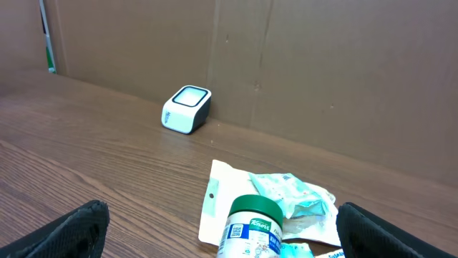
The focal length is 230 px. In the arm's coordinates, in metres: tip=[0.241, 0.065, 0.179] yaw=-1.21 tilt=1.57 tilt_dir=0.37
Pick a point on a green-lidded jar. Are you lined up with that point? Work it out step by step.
Green-lidded jar: at (253, 233)
Going straight down, the gripper lands: below the picture
Error right in the picture: about 0.044 m
Error up in the picture: about 0.099 m
Picture right, in the arm's axes = (cos(yaw), sin(yaw)) = (cos(-1.21), sin(-1.21)) = (0.353, -0.936)
Picture up, in the arm's axes = (-sin(yaw), cos(yaw)) = (0.936, 0.353)
Move = error right * picture right + error up * picture up = 0.044 * (0.353, -0.936) + 0.099 * (0.936, 0.353) = (0.108, -0.006) m
Goal = tip + move = (0.241, 0.065) + (0.108, -0.006) = (0.349, 0.059) m
Length of the move = sqrt(0.108^2 + (-0.006)^2) = 0.108 m
Lined up (within 0.02 m)? 0.108 >= 0.02, so no
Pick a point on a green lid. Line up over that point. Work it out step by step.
Green lid: at (250, 203)
Going straight down, the gripper lands: below the picture
Error right in the picture: about 0.042 m
Error up in the picture: about 0.135 m
Picture right, in the arm's axes = (cos(yaw), sin(yaw)) = (cos(-1.21), sin(-1.21)) = (0.353, -0.936)
Picture up, in the arm's axes = (-sin(yaw), cos(yaw)) = (0.936, 0.353)
Move = error right * picture right + error up * picture up = 0.042 * (0.353, -0.936) + 0.135 * (0.936, 0.353) = (0.141, 0.008) m
Goal = tip + move = (0.241, 0.065) + (0.141, 0.008) = (0.382, 0.073) m
Length of the move = sqrt(0.141^2 + 0.008^2) = 0.141 m
Lined up already (within 0.02 m)? 0.141 >= 0.02, so no
